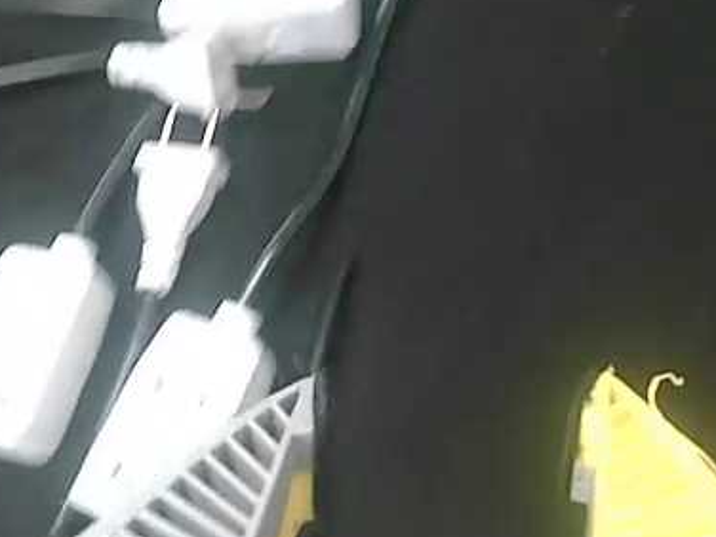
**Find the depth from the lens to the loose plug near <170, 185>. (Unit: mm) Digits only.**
245

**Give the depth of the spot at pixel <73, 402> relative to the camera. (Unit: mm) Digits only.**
224

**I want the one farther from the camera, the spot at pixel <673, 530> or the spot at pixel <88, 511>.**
spot at pixel <88, 511>

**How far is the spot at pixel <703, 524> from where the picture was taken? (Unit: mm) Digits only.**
88

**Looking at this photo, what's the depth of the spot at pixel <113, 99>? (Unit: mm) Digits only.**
273

